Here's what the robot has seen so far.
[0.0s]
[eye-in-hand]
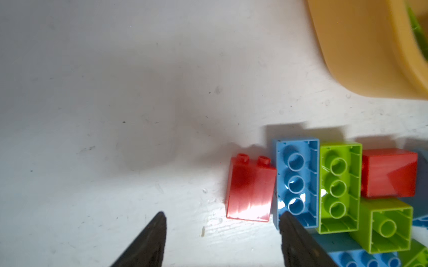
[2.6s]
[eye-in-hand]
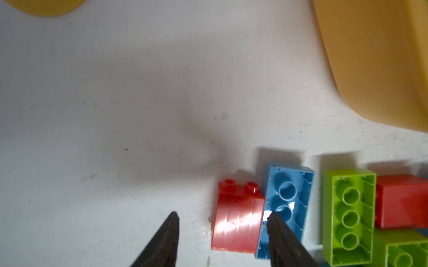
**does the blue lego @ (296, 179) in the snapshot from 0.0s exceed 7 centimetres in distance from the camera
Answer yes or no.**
Yes.

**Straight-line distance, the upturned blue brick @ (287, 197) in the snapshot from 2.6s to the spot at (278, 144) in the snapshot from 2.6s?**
3.6 centimetres.

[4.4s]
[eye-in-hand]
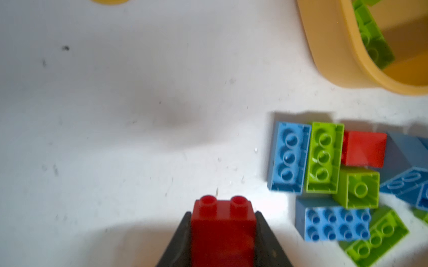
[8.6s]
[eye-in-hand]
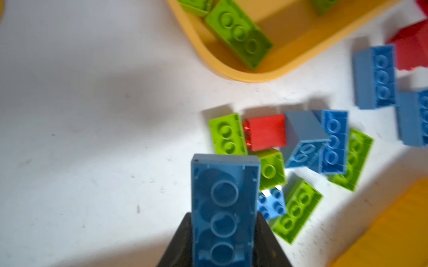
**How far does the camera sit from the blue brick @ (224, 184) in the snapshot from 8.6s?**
8.2 centimetres.

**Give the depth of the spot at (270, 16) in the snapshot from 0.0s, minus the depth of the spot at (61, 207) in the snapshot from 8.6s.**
-5.5 centimetres.

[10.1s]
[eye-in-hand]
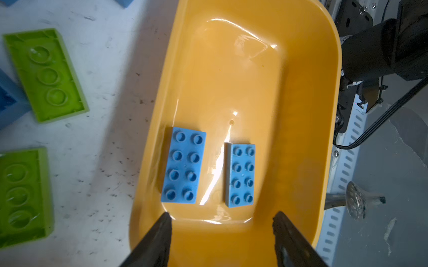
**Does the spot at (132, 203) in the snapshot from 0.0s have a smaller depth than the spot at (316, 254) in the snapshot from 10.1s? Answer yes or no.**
No.

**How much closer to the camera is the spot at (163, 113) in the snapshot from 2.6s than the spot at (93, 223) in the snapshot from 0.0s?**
2.0 centimetres.

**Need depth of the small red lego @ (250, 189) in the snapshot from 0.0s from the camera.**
12.4 centimetres.

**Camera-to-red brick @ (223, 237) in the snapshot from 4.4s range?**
8.1 centimetres.

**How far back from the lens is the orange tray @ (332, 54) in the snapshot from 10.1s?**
16.7 centimetres.

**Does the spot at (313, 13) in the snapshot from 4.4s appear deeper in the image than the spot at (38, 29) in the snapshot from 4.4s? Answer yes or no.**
No.

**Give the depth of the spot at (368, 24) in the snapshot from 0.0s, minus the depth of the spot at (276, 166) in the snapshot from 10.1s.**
-13.7 centimetres.

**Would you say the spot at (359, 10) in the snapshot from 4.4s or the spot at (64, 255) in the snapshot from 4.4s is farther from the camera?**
The spot at (64, 255) in the snapshot from 4.4s.

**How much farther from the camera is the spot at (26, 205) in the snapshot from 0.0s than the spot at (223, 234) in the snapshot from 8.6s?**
5.6 centimetres.

